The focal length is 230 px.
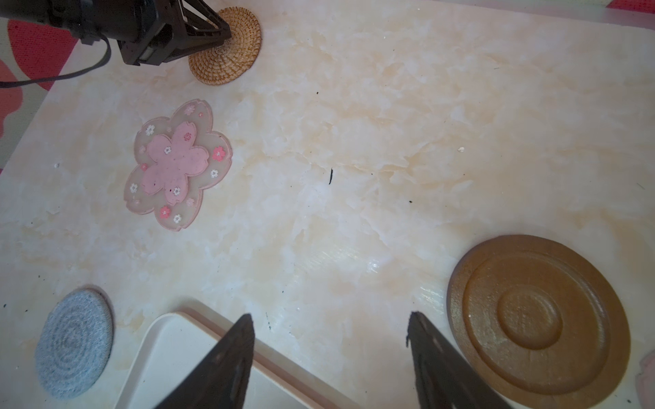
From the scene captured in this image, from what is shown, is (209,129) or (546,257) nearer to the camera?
(546,257)

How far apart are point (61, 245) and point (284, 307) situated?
32.1cm

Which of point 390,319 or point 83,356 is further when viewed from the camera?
point 83,356

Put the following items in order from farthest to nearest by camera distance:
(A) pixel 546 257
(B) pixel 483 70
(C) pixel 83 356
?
(C) pixel 83 356
(B) pixel 483 70
(A) pixel 546 257

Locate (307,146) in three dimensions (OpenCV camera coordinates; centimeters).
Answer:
(-2.2, -5.4, 24.7)

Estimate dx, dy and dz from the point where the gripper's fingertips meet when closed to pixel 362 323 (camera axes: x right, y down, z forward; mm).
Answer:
(29, 50, 104)

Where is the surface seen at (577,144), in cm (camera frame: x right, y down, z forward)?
(20.9, -4.2, 19.1)

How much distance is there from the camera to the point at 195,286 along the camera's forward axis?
244mm

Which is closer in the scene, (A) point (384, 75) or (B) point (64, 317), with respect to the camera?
(A) point (384, 75)

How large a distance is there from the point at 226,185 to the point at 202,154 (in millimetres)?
55

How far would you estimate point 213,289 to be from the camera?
23.9 cm

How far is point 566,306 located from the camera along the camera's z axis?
0.165 m

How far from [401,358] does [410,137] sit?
183 mm

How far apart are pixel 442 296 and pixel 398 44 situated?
240 mm

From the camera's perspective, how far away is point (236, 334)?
0.271ft

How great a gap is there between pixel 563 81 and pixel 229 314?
37.2 centimetres

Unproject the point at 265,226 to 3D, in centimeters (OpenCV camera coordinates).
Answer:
(-6.5, 2.6, 23.9)

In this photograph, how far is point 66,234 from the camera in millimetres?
301

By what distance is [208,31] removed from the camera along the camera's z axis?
24.5 cm

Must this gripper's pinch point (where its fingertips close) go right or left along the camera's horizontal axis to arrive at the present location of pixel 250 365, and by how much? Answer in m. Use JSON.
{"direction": "left", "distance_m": 0.033}

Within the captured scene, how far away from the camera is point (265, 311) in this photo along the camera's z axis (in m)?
0.221

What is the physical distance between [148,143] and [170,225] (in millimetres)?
116

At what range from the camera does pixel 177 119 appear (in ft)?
0.979

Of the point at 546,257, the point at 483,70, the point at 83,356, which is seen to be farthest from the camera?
the point at 83,356

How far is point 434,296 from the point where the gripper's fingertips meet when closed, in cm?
13.3

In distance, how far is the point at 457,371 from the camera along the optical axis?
68mm

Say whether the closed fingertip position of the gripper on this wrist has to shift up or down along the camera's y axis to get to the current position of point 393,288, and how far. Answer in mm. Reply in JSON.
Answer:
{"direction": "down", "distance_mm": 22}
